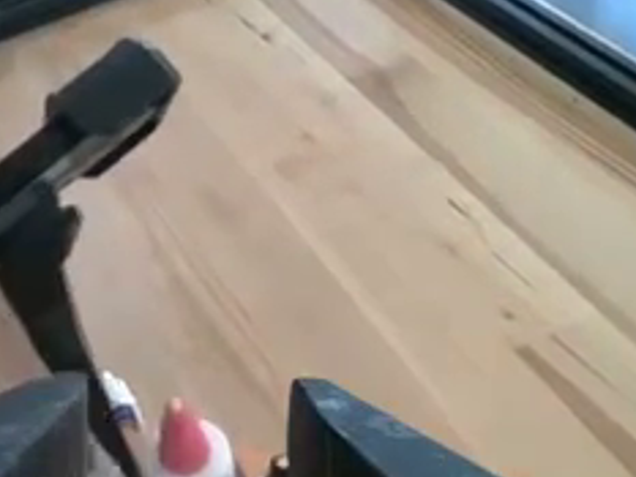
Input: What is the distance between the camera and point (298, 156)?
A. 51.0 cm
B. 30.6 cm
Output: A.
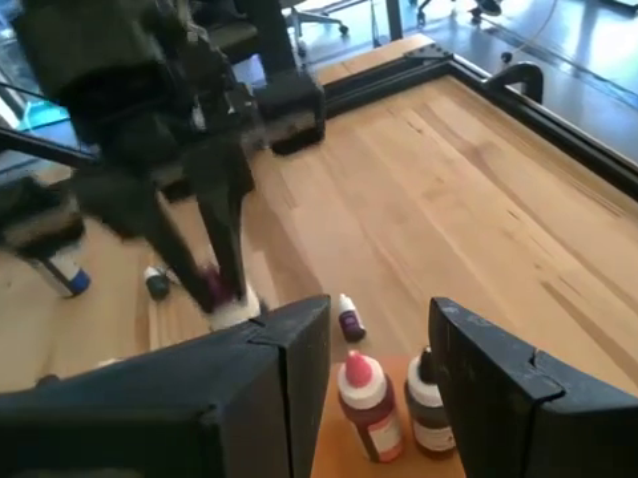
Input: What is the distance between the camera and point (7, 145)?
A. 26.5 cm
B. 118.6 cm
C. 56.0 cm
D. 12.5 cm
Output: C.
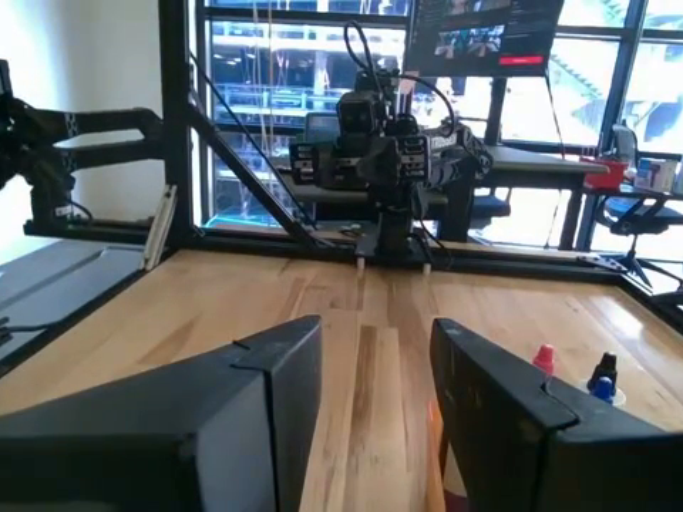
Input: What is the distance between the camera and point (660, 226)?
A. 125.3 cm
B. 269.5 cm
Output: B.
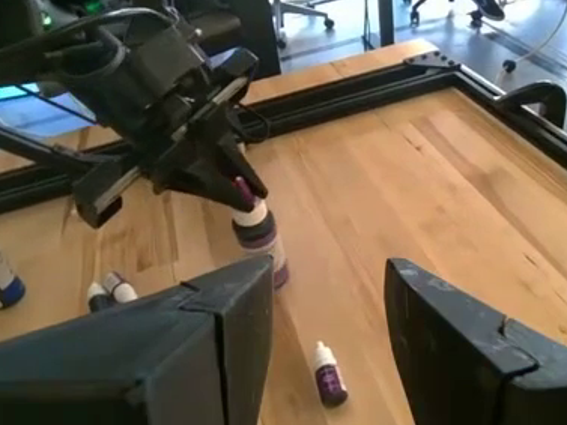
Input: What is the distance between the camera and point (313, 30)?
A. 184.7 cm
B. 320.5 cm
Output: B.
